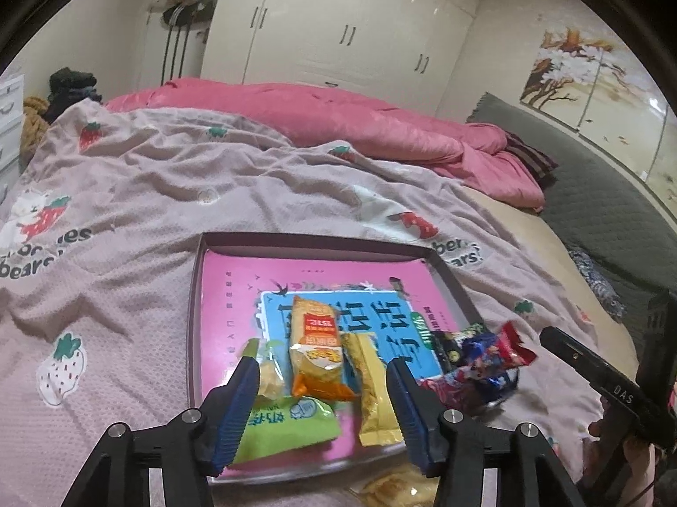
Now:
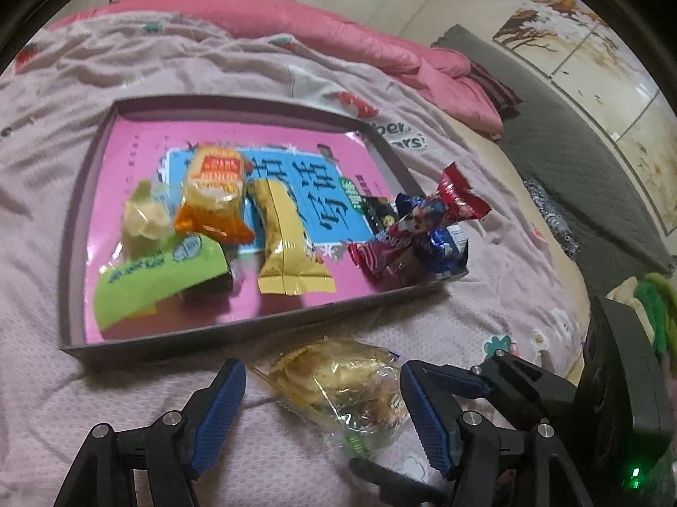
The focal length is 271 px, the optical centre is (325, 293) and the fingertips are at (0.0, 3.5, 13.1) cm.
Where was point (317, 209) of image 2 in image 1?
[395, 352]
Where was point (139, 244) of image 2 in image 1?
[259, 400]
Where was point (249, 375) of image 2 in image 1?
[345, 495]
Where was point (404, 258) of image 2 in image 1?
[467, 391]
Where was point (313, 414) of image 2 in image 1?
out of view
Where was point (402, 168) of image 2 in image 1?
[463, 294]
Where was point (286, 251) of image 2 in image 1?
[380, 411]
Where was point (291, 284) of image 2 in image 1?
[383, 437]
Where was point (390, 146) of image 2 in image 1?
[450, 270]
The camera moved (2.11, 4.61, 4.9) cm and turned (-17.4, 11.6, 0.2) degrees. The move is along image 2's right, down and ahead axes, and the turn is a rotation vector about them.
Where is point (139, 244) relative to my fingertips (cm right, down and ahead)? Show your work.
In image 1: (259, 400)
Lens distortion: too large to triangulate
Depth by eye ≈ 11.8 cm
Right of the camera ≈ -9.9 cm
Down from the camera ≈ -2.6 cm
Offset = (right, down, depth) − fingertips = (-9.9, -2.6, 11.8) − (0.0, 3.5, 13.1) = (-9.9, -6.1, -1.3) cm
Between the fingers? no
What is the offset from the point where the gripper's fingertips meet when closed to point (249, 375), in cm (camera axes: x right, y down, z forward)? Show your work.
In image 1: (345, 495)
Lens distortion: too large to triangulate
Depth by eye ≈ 13.8 cm
Right of the camera ≈ -4.1 cm
Down from the camera ≈ 4.5 cm
Offset = (right, down, depth) − fingertips = (-4.1, 4.5, 13.8) − (0.0, 3.5, 13.1) = (-4.1, 1.0, 0.7) cm
Between the fingers? maybe
